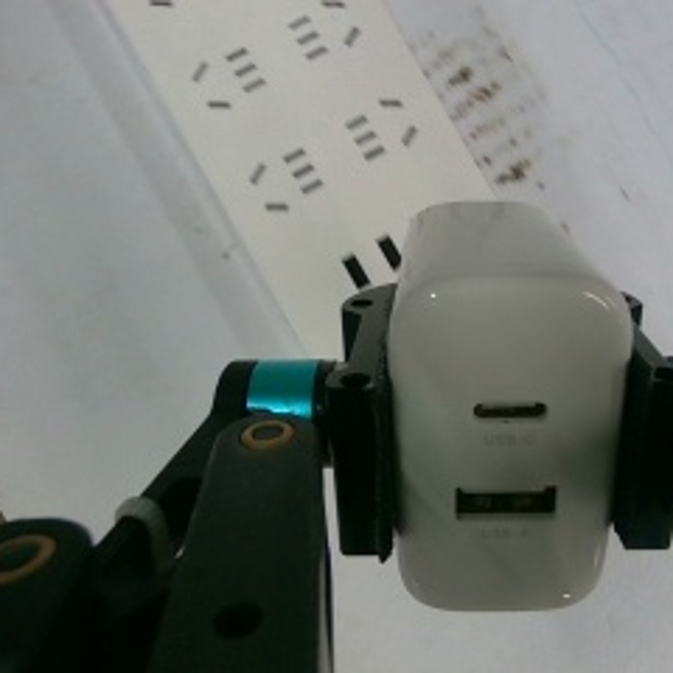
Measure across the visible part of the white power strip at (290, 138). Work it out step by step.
Physical span ≈ 8.5 cm
Edge pixels: (211, 184), (417, 65)
Span in the image = √((417 − 211)² + (184 − 65)²) = 238 px
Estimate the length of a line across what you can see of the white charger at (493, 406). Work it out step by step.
Physical span ≈ 3.1 cm
Edge pixels: (393, 406), (621, 406)
Span in the image = 621 − 393 = 228 px
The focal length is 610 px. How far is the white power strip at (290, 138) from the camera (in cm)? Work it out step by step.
Distance = focal length × physical span ÷ span in the image = 610 × 8.5 ÷ 238 = 21.8 cm
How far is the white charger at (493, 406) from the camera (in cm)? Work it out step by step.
Distance = focal length × physical span ÷ span in the image = 610 × 3.1 ÷ 228 = 8.3 cm
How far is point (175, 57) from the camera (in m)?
0.213
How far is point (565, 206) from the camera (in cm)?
25.0
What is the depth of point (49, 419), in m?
0.231
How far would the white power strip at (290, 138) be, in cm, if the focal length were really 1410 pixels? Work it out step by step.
Distance = focal length × physical span ÷ span in the image = 1410 × 8.5 ÷ 238 = 50.4 cm
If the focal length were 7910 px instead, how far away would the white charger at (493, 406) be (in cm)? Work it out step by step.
Distance = focal length × physical span ÷ span in the image = 7910 × 3.1 ÷ 228 = 107.5 cm
